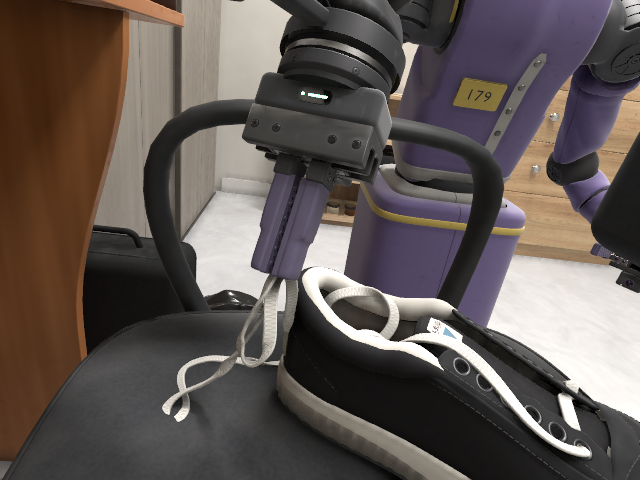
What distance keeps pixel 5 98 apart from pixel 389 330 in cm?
49.8

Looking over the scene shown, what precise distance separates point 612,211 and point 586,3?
10.87 inches

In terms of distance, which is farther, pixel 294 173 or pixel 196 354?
pixel 196 354

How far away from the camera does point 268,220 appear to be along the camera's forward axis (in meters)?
0.215

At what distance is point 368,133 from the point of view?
196 mm

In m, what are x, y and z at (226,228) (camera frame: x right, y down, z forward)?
(-0.401, -0.049, 1.728)

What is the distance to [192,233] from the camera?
1.634 metres

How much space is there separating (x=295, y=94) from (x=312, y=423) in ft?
0.676

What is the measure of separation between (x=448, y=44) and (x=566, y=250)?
5.755ft

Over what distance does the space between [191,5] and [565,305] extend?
1704 millimetres

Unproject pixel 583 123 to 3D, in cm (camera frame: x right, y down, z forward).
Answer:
(42.0, -18.6, 64.3)

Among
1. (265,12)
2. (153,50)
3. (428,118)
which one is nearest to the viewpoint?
(428,118)

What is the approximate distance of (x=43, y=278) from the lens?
21.68 inches

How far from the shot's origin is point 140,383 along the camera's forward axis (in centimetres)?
29.0

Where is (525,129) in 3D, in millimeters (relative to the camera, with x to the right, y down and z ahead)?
(307, -165, 601)

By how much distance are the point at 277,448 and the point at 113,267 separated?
0.544m

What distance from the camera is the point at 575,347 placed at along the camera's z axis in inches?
49.47

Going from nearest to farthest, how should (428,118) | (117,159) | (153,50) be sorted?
1. (428,118)
2. (117,159)
3. (153,50)

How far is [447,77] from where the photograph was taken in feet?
1.800

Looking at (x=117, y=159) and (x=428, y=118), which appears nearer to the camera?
(x=428, y=118)

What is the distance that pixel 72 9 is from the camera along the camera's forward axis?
1.399 ft

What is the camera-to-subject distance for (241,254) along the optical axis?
1.523 metres
